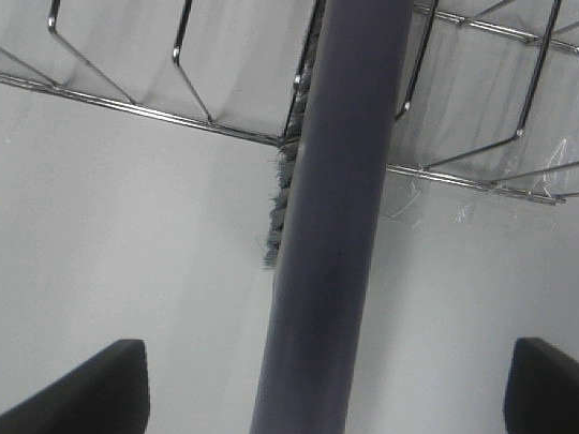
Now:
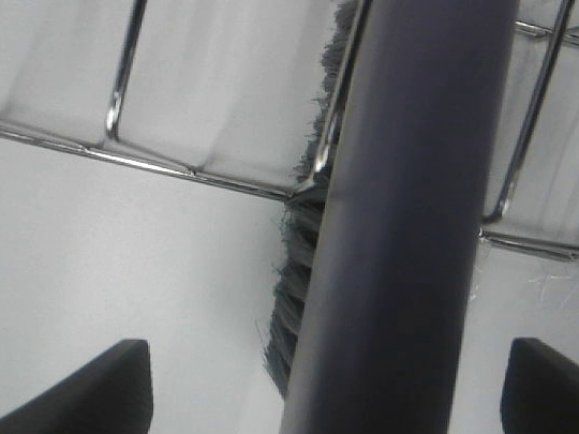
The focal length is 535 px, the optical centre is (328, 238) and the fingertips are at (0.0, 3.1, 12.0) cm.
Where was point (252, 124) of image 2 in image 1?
[252, 89]
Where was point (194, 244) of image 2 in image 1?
[210, 180]
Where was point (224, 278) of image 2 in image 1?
[232, 205]
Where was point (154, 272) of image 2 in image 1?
[180, 201]
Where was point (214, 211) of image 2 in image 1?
[225, 154]
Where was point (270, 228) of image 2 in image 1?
[267, 167]
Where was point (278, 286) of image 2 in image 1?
[273, 211]
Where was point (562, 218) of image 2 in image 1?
[485, 160]
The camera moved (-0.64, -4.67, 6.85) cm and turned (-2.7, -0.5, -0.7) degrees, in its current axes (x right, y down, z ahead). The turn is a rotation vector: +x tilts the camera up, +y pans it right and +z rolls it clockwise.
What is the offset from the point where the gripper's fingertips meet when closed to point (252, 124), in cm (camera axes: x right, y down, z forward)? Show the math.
Same point in image 1: (252, 89)
Lens distortion: small
Without the rotation = (252, 89) rotated by (2.7, 0.5, 0.7) degrees = (258, 61)
Shift in y = 61 - 124 = -63 px
Pixels from centre = 61 - 238 = -177 px
Depth = (focal length * move down - pixels from centre * move ahead) / shift = (535 * (-4.67) - (-177) * 6.85) / (-63) = (-2498.45 - (-1212.45)) / (-63) = -1286 / (-63) = 20.4 cm
Right of the camera = (x - centre x) * depth / focal length = (252 - 328) * 20.4 / 535 = -2.9 cm
Down from the camera = (y - centre y) * depth / focal length = (124 - 238) * 20.4 / 535 = -4.3 cm
From the fingertips = (right, down, depth) - fingertips = (-2.9, -4.3, 20.4) - (0.0, 3.1, 12.0) = (-2.9, -7.4, 8.4) cm
Between the fingers? no
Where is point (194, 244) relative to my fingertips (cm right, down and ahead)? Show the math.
Same point in image 1: (210, 180)
Lens distortion: small
Without the rotation = (210, 180) rotated by (2.7, 0.5, 0.7) degrees = (215, 153)
Shift in y = 153 - 244 = -91 px
Pixels from centre = 153 - 238 = -85 px
Depth = (focal length * move down - pixels from centre * move ahead) / shift = (535 * (-4.67) - (-85) * 6.85) / (-91) = (-2498.45 - (-582.25)) / (-91) = -1916.2 / (-91) = 21.1 cm
Right of the camera = (x - centre x) * depth / focal length = (194 - 328) * 21.1 / 535 = -5.3 cm
Down from the camera = (y - centre y) * depth / focal length = (244 - 238) * 21.1 / 535 = 0.2 cm
From the fingertips = (right, down, depth) - fingertips = (-5.3, 0.2, 21.1) - (0.0, 3.1, 12.0) = (-5.3, -2.9, 9.1) cm
Between the fingers? no
